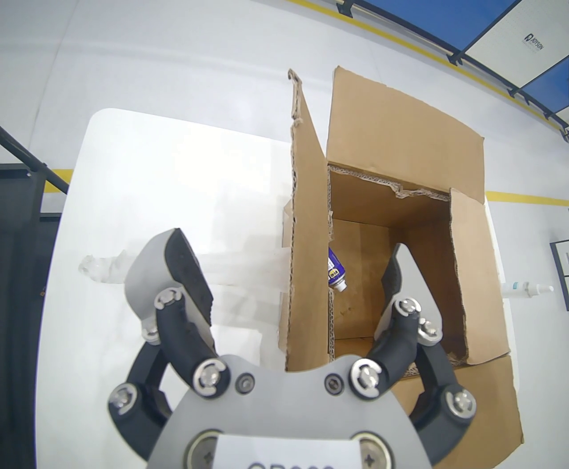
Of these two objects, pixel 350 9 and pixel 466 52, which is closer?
pixel 350 9

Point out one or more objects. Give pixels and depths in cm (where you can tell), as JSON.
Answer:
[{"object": "can", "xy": [337, 272], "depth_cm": 34.2}, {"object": "small white bottle", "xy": [526, 289]}]

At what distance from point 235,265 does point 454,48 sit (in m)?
3.269

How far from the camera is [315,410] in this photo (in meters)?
0.054

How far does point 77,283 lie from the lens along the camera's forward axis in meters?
0.267

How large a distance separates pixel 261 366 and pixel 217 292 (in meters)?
0.131

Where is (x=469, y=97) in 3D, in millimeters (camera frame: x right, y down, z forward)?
(1944, -1494, 2137)

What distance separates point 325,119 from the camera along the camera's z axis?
1323mm

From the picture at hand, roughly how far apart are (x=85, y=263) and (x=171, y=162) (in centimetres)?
19.3

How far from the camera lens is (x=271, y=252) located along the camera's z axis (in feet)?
1.206

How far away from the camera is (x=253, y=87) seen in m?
1.198

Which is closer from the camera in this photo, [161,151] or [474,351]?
[474,351]

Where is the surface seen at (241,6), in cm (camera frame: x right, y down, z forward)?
(-33.3, -154.0, 132.5)

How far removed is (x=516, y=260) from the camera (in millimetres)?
1723

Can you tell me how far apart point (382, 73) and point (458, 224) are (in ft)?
6.401

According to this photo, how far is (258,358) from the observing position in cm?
32.1

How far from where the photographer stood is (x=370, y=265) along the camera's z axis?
1.374 ft

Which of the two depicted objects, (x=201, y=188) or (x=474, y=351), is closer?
(x=474, y=351)
